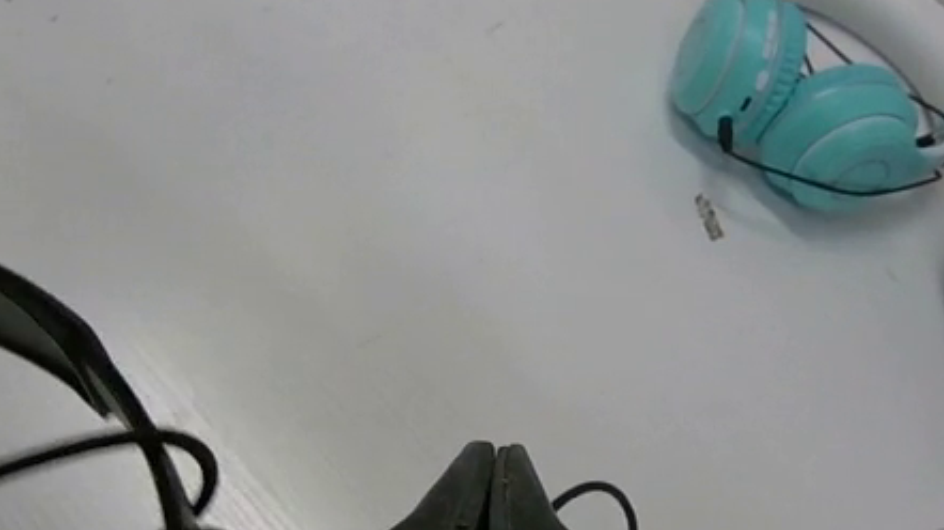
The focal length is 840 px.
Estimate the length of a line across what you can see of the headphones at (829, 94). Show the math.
Real span ≈ 16.7 cm
Edges: (701, 9), (941, 169)
Span in pixels = sqrt((941 - 701)^2 + (169 - 9)^2) = 288 px
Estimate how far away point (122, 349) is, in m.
0.37
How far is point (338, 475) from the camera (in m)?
0.36
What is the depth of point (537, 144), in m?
0.47
